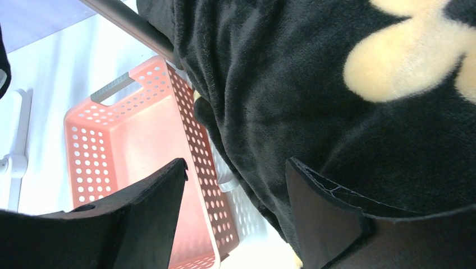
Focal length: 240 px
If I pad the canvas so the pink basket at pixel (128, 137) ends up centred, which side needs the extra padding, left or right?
left
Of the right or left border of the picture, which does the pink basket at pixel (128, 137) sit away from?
right
